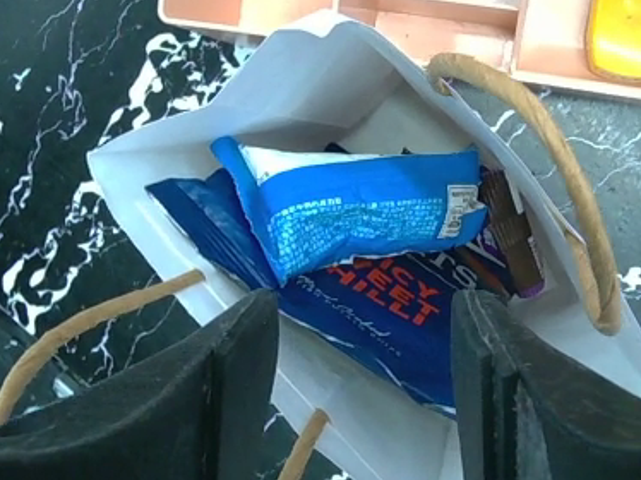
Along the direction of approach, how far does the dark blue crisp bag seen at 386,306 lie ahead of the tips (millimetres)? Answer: 59 millimetres.
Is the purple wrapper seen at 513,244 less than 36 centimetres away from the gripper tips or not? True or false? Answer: True.
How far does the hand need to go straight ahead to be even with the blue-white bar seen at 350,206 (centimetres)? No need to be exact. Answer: 7 centimetres.
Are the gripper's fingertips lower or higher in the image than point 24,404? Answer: Higher.
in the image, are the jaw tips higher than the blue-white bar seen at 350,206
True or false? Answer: False.
